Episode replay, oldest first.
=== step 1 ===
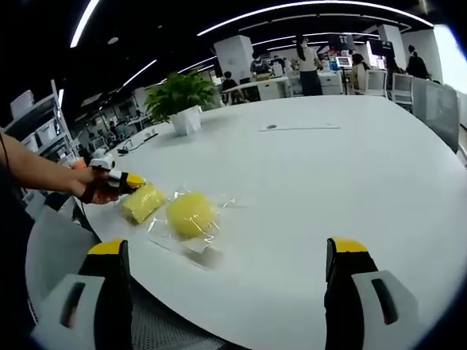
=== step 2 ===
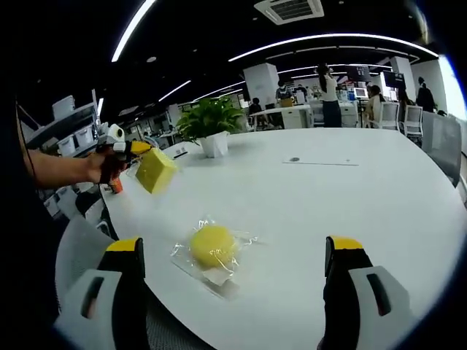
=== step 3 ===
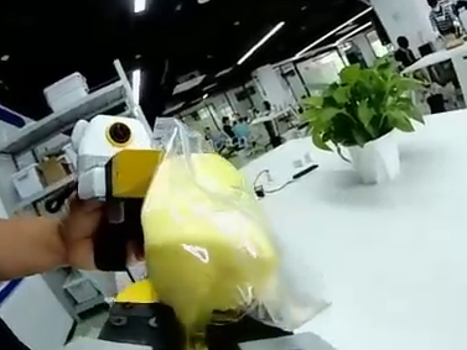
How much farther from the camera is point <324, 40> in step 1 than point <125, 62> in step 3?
0.615 m
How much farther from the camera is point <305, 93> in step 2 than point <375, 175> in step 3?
4.076 m
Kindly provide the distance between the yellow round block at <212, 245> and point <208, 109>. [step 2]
Approximately 0.663 m
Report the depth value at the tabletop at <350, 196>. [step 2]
Approximately 0.291 m
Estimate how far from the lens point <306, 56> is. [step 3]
Approximately 5.294 m
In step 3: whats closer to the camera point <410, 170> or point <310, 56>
Point <410, 170>
